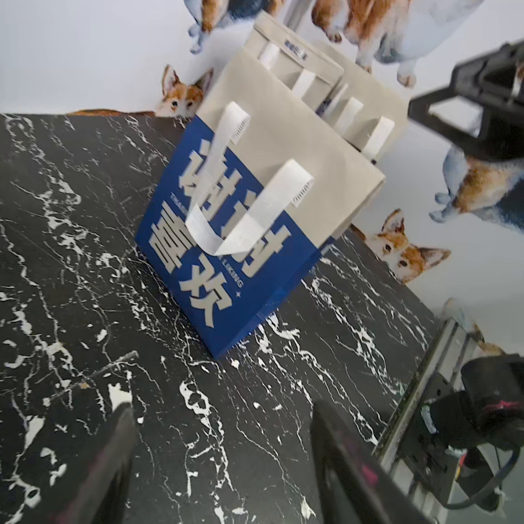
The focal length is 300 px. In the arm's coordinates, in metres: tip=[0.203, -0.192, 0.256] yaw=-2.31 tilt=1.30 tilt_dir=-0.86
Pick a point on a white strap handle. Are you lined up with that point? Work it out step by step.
White strap handle: pixel (288, 187)
Going straight down, the gripper lands at: (103, 518)
Error right in the picture ~ 0.071 m
Error up in the picture ~ 0.199 m
Picture right, in the arm's axes = (cos(yaw), sin(yaw)) = (cos(-2.31), sin(-2.31)) = (-0.674, -0.739)
Picture up, in the arm's axes = (-sin(yaw), cos(yaw)) = (0.739, -0.674)
Move = error right * picture right + error up * picture up = 0.071 * (-0.674, -0.739) + 0.199 * (0.739, -0.674) = (0.099, -0.187) m
New position = tip + move = (0.203, -0.192) + (0.099, -0.187) = (0.302, -0.379) m
Distance to move = sqrt(0.099**2 + (-0.187)**2) = 0.212 m
Lined up (within 0.02 m)? 0.212 >= 0.02, so no
